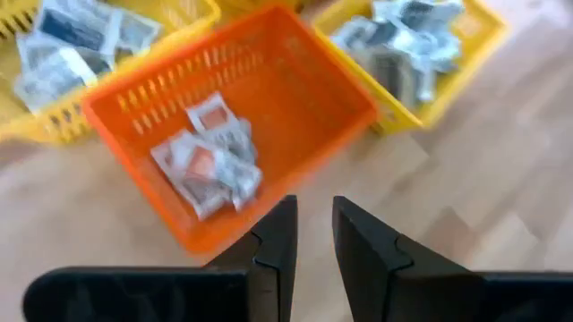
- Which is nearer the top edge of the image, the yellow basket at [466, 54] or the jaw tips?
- The yellow basket at [466, 54].
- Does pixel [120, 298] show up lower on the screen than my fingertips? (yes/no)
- Yes.
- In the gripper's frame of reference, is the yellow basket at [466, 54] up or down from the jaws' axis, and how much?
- 6.0cm up.
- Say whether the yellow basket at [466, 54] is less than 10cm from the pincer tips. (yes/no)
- No.
